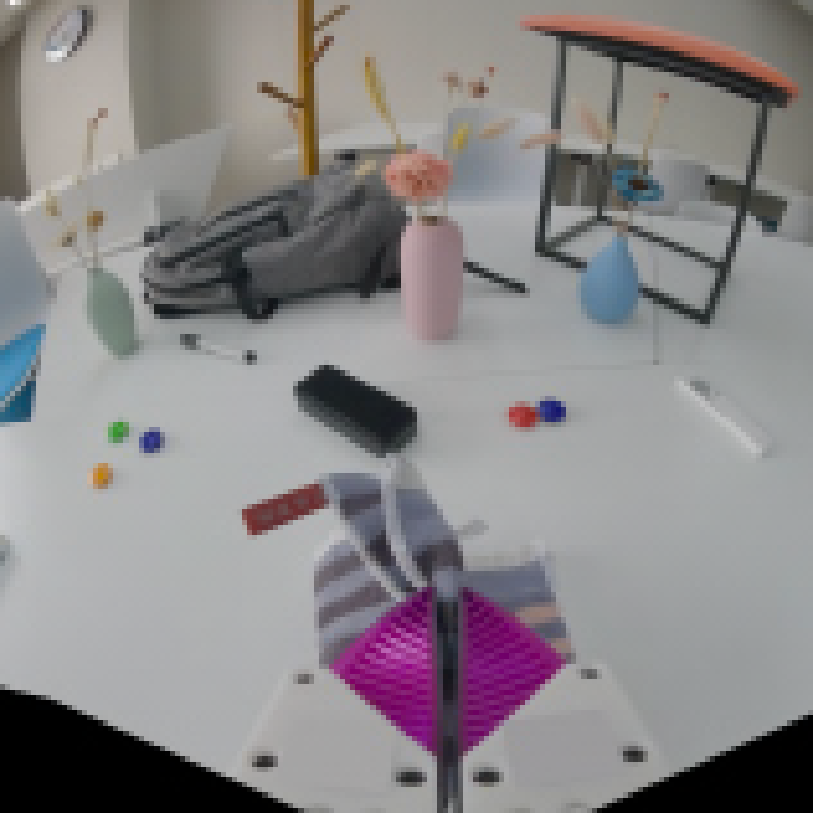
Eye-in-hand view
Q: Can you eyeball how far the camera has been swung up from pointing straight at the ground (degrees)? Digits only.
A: 48
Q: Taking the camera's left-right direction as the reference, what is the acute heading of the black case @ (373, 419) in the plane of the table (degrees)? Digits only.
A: 38
